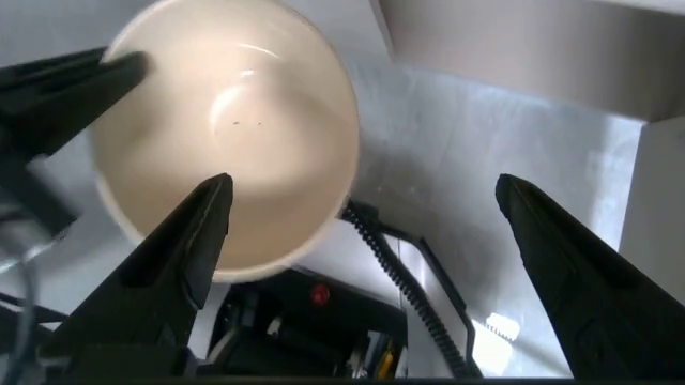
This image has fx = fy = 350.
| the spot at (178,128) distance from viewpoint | 9.0 inches |
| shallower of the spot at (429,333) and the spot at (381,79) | the spot at (429,333) |
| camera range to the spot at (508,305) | 26.7 inches |
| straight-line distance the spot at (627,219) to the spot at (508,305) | 10.3 inches |
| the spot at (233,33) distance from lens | 7.9 inches |
